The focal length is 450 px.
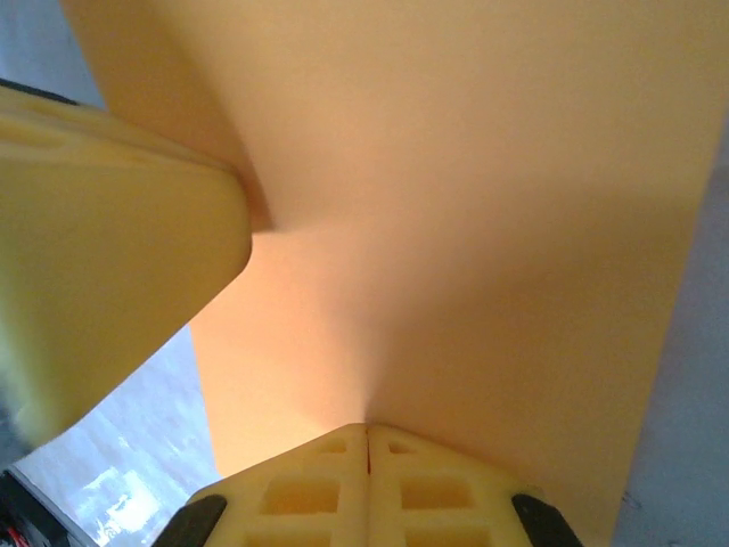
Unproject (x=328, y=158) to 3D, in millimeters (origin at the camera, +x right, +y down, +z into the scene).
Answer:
(-6, -20, 74)

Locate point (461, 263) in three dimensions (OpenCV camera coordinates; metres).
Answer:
(0.015, -0.002, 0.068)

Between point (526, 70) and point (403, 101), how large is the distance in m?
0.017

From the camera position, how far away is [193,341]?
117 millimetres

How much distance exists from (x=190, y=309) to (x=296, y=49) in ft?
0.141

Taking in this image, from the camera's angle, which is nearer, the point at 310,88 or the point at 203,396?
the point at 310,88

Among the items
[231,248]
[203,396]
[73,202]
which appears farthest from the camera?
[203,396]

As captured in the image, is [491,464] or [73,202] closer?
[73,202]

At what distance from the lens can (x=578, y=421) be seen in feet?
0.218

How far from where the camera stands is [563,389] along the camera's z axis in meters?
0.066

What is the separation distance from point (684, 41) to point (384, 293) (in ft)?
0.168

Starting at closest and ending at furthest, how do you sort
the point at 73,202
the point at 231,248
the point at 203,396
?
the point at 73,202
the point at 231,248
the point at 203,396

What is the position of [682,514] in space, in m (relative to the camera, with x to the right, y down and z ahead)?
(0.045, 0.033, 0.063)

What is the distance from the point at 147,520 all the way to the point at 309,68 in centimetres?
20.2

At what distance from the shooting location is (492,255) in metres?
0.064

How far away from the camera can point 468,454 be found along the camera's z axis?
0.263ft

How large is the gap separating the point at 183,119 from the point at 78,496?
0.804ft

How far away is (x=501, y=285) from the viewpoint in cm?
6.5

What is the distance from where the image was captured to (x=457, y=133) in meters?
0.061

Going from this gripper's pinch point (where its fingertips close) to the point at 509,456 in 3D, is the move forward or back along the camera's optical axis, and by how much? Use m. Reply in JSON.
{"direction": "back", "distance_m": 0.018}

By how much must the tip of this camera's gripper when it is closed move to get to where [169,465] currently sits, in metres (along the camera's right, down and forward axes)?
(-0.070, 0.031, 0.063)

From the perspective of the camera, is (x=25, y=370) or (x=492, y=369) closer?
(x=25, y=370)

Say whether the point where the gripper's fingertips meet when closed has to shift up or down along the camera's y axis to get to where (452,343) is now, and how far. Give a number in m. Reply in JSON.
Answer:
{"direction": "up", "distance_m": 0.025}

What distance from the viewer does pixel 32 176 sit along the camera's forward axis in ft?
0.143

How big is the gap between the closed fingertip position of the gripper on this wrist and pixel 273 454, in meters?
0.034

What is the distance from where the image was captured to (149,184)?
5.5 centimetres
